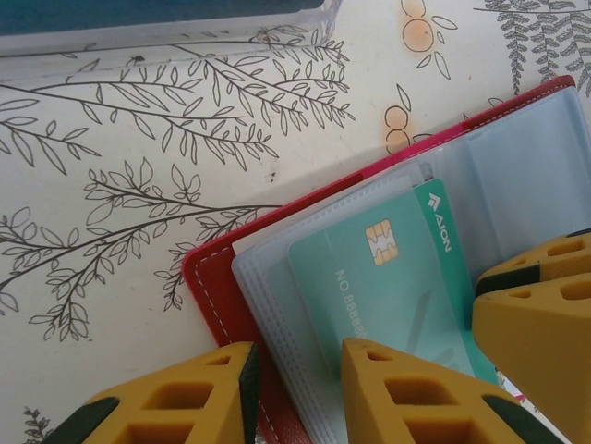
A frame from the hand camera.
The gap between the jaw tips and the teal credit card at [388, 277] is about 3cm.
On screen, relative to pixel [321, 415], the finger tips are higher.
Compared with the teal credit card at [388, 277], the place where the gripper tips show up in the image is lower.
